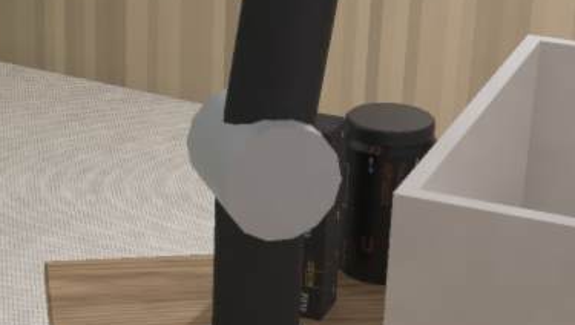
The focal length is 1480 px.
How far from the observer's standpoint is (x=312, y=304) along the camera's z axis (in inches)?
47.76

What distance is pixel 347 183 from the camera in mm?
1263

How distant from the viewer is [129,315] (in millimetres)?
1212

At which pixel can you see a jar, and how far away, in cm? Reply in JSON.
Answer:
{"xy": [373, 181], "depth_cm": 124.5}

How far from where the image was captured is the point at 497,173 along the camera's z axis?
1.148 meters
